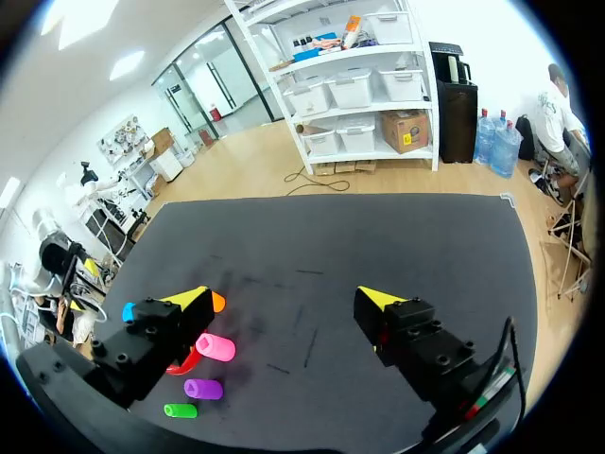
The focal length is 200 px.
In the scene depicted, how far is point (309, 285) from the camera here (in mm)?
299

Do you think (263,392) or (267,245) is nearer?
(263,392)

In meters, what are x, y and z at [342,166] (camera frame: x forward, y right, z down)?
(1.534, 0.419, -0.434)

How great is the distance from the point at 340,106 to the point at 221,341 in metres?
1.37

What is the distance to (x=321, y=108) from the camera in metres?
1.21

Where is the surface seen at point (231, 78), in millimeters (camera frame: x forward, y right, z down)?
(2914, -1109, -2669)

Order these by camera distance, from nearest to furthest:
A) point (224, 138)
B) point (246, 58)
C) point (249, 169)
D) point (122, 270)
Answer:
point (122, 270) < point (249, 169) < point (246, 58) < point (224, 138)

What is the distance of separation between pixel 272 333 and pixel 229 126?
427.5cm

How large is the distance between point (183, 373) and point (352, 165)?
1.62 meters

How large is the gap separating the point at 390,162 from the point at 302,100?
2.831 feet

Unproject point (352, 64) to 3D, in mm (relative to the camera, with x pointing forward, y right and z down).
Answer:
(1226, 511, -1298)

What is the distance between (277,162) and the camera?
2.12m

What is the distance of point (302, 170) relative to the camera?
5.987 ft

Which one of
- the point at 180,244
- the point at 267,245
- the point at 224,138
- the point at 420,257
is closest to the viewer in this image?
the point at 420,257

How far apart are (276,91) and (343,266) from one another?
1.40m

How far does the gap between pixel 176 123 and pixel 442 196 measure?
501.3 cm

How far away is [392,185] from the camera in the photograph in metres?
1.29

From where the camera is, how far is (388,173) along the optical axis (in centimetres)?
138.3

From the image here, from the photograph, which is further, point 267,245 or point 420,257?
point 267,245

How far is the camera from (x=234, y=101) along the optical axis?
3.33 meters

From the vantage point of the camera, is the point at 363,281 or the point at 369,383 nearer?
the point at 369,383

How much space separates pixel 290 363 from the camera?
22.3 centimetres

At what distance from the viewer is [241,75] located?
2833mm
